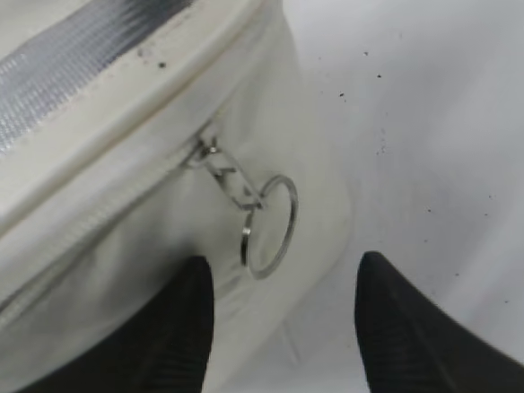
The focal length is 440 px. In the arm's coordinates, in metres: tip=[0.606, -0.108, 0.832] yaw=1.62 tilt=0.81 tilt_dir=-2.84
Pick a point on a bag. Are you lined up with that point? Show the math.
Bag: pixel (162, 144)
Where the gripper would land if lowered straight down: (328, 317)
Gap right in the image: about -0.012 m
Gap up in the image: about 0.022 m
Image right, in the arm's axes = (cos(yaw), sin(yaw)) = (cos(1.62), sin(1.62)) = (-0.049, 0.999)
Image up, in the arm's axes = (-sin(yaw), cos(yaw)) = (-0.999, -0.049)
Move = gap right * image right + gap up * image up = -0.012 * (-0.049, 0.999) + 0.022 * (-0.999, -0.049) = (-0.021, -0.013) m
Goal = tip + move = (0.606, -0.108) + (-0.021, -0.013) = (0.585, -0.121) m
Length of the move = sqrt((-0.021)^2 + (-0.013)^2) = 0.025 m
Lined up (within 0.02 m)? 0.025 >= 0.02, so no
